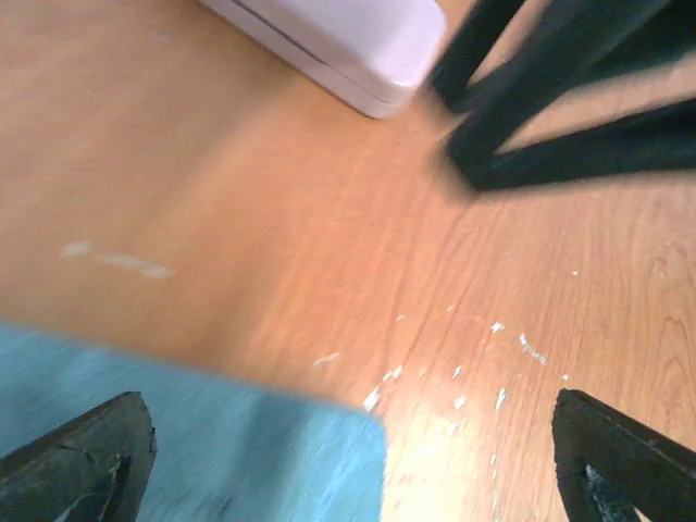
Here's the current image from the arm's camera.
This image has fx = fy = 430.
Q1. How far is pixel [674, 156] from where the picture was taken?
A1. 0.080 meters

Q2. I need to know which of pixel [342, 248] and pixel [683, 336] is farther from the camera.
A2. pixel [683, 336]

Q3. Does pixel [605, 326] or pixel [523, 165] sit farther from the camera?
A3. pixel [605, 326]

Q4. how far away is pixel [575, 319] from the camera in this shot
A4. 0.241 meters

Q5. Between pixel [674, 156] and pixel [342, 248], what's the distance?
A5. 0.132 meters

